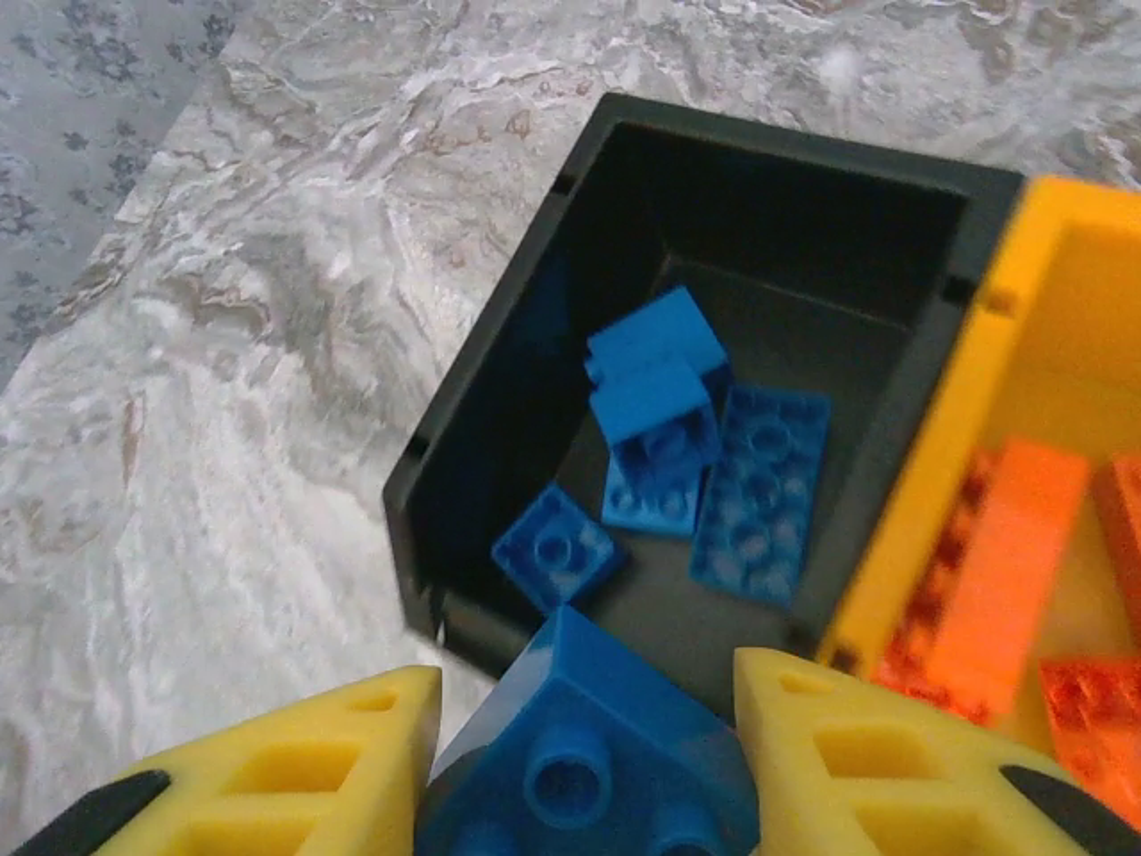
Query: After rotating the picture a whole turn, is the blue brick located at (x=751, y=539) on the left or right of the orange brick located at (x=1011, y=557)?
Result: Left.
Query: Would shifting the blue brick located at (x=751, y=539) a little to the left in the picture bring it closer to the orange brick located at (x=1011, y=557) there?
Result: No.
